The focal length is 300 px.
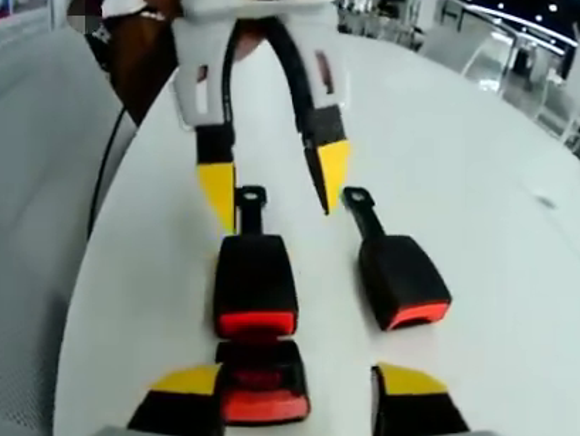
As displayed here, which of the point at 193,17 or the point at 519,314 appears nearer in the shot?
the point at 193,17

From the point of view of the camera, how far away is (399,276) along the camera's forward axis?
188 mm

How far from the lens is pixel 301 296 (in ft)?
0.67

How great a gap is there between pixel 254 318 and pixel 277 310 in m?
0.01

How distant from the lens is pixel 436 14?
14.124ft

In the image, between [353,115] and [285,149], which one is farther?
[353,115]

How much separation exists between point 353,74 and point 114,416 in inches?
31.63

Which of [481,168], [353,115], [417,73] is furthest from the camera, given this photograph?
[417,73]

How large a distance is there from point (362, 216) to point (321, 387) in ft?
0.50

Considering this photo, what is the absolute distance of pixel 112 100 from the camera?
33.0 cm

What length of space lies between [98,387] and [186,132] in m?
0.32

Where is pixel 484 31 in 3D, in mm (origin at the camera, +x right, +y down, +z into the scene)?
(3722, -3659, 4051)

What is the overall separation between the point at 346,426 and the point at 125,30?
46.24 inches

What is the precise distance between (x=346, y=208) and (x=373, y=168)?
0.300ft

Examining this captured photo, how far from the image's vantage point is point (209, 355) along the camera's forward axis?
0.536 feet

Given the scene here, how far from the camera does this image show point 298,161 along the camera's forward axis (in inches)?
13.23

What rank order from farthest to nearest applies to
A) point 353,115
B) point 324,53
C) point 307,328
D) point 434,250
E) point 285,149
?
1. point 353,115
2. point 285,149
3. point 434,250
4. point 307,328
5. point 324,53

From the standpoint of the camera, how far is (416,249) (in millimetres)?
209

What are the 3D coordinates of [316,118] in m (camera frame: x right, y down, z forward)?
(0.016, -0.057, 0.166)

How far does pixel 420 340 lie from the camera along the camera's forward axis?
0.18 meters

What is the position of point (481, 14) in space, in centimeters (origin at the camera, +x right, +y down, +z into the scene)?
(367.7, -400.3, 391.0)

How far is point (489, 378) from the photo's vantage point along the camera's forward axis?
0.16 metres

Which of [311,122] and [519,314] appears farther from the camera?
[519,314]
